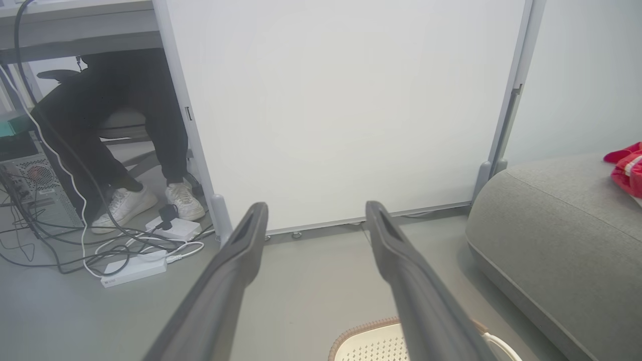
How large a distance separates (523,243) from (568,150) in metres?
0.77

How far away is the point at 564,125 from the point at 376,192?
79.2cm

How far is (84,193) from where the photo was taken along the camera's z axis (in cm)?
100.2

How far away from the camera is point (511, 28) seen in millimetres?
704

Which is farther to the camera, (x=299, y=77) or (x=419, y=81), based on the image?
(x=419, y=81)

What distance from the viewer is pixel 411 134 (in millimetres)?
806

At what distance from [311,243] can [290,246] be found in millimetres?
82

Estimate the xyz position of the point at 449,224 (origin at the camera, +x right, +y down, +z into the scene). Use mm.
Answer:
(523, 135, 987)

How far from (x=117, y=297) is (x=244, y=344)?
47.9 cm

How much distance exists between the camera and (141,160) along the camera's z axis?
1.49m

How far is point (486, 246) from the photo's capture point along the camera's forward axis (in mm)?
643

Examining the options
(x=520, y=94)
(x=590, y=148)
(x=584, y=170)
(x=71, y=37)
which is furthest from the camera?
(x=590, y=148)

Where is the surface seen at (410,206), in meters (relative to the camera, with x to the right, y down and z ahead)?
(0.348, 0.059, 0.950)

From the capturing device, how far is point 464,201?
992 millimetres

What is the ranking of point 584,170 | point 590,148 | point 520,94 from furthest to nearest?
point 590,148 > point 520,94 > point 584,170

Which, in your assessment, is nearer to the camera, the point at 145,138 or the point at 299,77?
the point at 299,77

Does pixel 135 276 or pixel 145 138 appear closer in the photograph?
pixel 135 276

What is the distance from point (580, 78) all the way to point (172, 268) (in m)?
1.62

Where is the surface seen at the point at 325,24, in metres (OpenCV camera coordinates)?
(0.011, -0.429, 0.616)

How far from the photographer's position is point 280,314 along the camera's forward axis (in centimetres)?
67.7

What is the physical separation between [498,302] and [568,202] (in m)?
0.35

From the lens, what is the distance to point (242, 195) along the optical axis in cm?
79.8

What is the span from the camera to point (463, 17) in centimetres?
66.7
